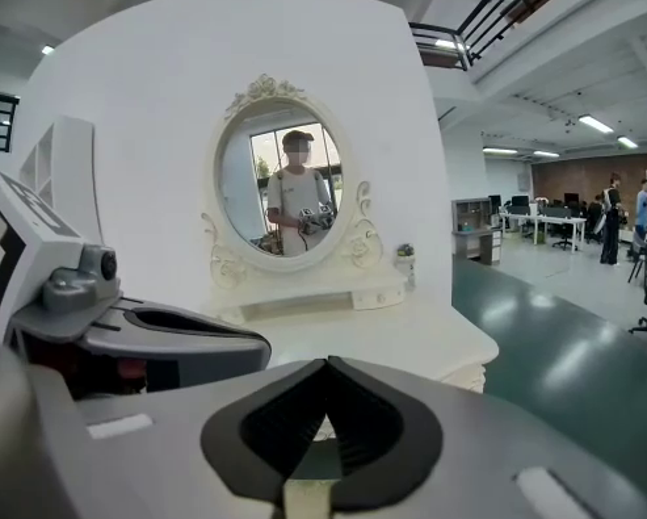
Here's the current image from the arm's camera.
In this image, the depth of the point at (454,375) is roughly 33.0 centimeters.
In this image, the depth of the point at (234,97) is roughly 57.7 centimeters.
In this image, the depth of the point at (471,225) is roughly 334.8 centimeters.
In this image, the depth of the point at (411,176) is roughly 65.7 centimeters.
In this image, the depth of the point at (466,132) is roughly 316.6 centimeters.
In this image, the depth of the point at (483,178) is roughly 329.3 centimeters.
